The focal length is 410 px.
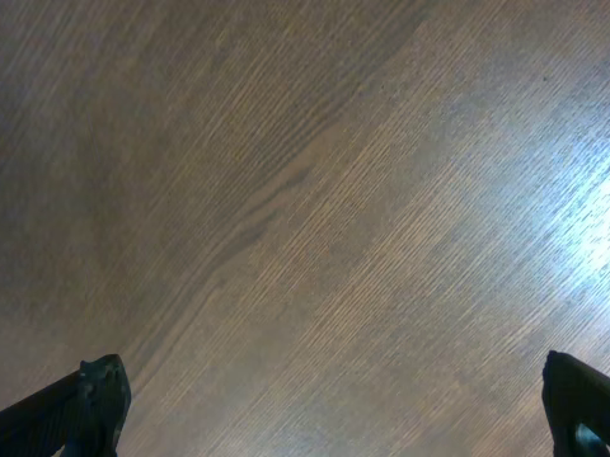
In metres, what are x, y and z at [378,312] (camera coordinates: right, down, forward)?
(0.051, 0.059, 0.285)

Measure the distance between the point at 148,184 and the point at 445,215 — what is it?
202mm

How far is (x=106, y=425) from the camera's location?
0.298 feet

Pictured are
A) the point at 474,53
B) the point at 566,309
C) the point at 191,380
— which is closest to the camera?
the point at 474,53

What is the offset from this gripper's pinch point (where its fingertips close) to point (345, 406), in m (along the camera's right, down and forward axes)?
(0.025, 0.096, 0.205)

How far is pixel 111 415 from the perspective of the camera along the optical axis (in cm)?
9.3

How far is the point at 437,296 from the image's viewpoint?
27.9 cm

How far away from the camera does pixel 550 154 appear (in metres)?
0.255

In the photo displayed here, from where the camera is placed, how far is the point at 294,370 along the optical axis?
0.981 ft

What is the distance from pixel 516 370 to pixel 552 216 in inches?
4.35

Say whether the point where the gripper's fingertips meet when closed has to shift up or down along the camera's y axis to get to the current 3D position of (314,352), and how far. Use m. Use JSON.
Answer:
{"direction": "down", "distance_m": 0.054}

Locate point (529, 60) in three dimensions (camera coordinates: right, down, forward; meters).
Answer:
(0.139, -0.105, 0.247)

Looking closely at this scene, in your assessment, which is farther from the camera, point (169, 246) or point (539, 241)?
point (169, 246)

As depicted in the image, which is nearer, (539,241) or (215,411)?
(539,241)

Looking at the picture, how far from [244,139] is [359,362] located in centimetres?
17.5

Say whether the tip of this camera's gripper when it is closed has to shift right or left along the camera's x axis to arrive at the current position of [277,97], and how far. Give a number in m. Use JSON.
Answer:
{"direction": "left", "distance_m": 0.022}

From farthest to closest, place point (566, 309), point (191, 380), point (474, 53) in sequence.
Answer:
point (191, 380) > point (566, 309) > point (474, 53)

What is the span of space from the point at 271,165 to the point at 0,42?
0.199m

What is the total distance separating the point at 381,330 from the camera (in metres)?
0.287

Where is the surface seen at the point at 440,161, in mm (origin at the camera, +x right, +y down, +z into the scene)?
(88, -43, 263)

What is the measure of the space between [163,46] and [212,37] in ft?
0.110

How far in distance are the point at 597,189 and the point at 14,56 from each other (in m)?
0.395

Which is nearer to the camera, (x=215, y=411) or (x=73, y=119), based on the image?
(x=73, y=119)

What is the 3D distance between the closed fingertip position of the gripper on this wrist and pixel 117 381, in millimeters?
48

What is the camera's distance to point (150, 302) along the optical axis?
0.990 ft

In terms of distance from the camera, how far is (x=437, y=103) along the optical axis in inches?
10.14

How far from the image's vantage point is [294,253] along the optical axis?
0.284 meters
